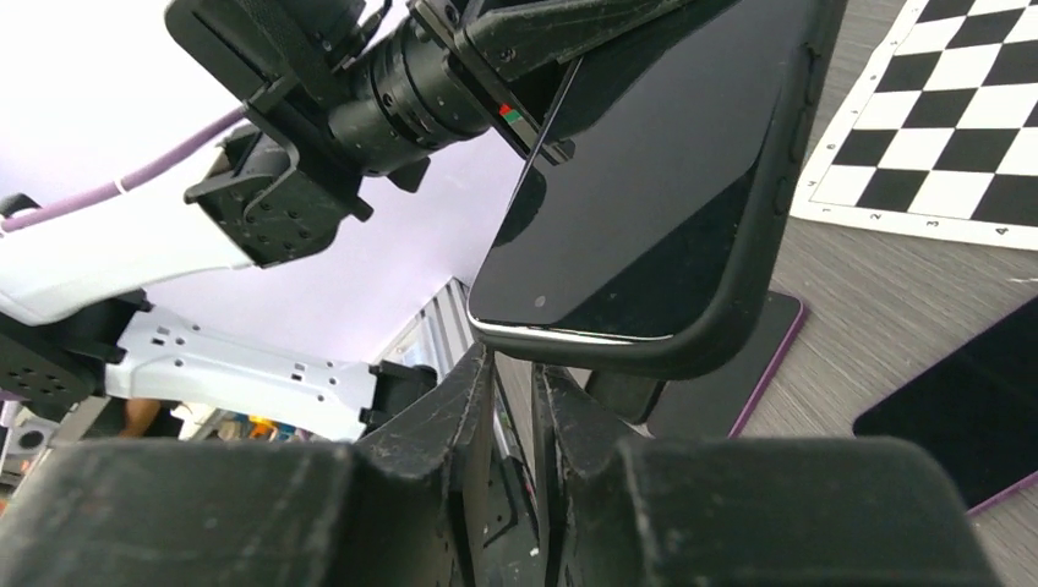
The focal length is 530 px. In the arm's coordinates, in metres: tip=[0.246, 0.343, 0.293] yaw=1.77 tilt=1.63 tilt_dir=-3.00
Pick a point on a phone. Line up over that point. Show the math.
Phone: at (637, 184)
Going straight down, the gripper lands at: (839, 581)
Error right in the picture ≈ 0.057 m (measured in the arm's xy plane; from this camera angle, the point appears left of the landing spot)
Error up in the picture ≈ 0.004 m
Picture right, in the arm's axes = (cos(yaw), sin(yaw)) = (cos(1.77), sin(1.77)) = (-0.198, 0.980)
Picture up, in the arm's axes = (-sin(yaw), cos(yaw)) = (-0.980, -0.198)
Move = error right × picture right + error up × picture up = 0.057 × (-0.198, 0.980) + 0.004 × (-0.980, -0.198) = (-0.015, 0.055) m
Goal = tip + move = (0.246, 0.343) + (-0.015, 0.055) = (0.231, 0.398) m
Length of the move = √((-0.015)² + 0.055²) = 0.057 m
Lined up before moving (within 0.02 m)? 0.057 ≥ 0.02, so no
